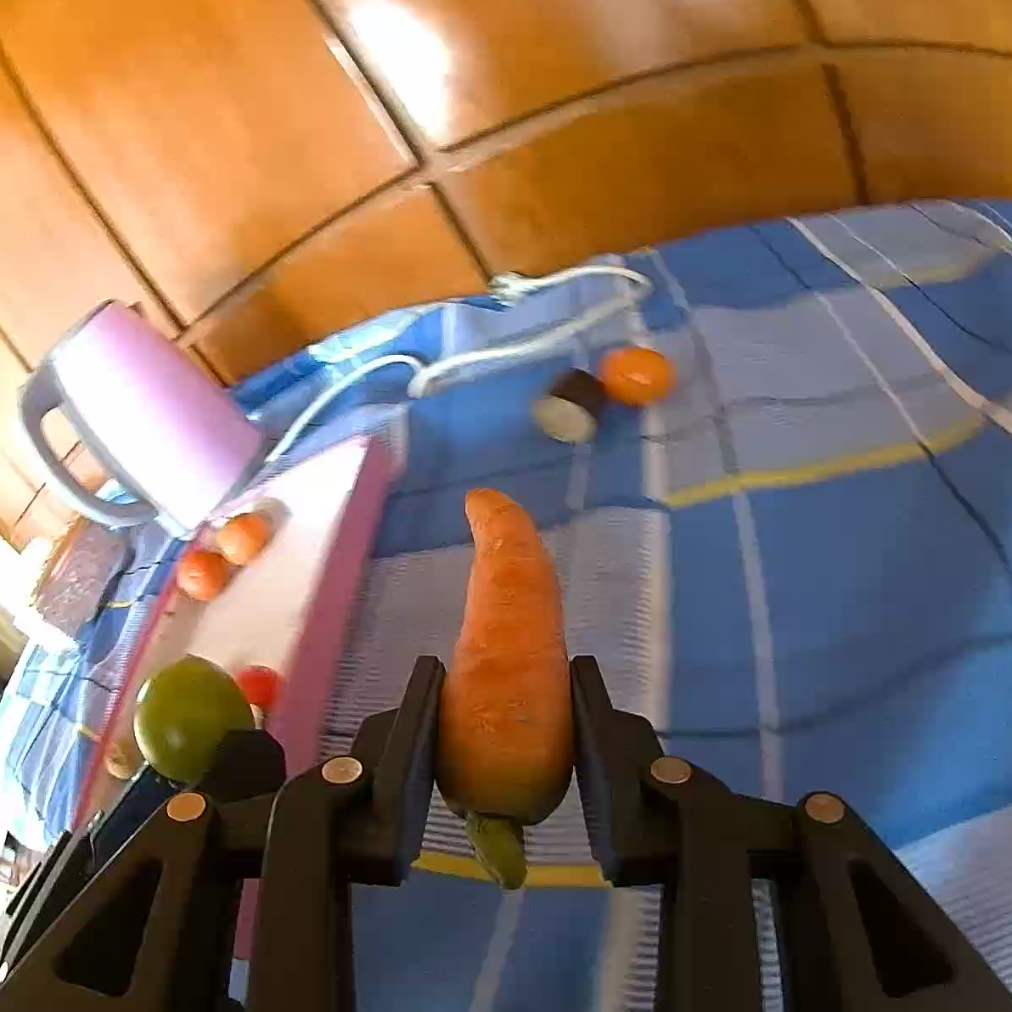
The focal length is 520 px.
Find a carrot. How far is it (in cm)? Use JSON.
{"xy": [508, 660], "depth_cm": 10.6}
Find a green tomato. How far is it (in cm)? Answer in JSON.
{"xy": [188, 727], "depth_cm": 10.2}
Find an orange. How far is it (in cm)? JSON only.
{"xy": [632, 373], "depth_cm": 26.9}
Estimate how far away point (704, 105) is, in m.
0.316
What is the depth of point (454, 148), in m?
0.386
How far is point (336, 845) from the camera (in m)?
0.063
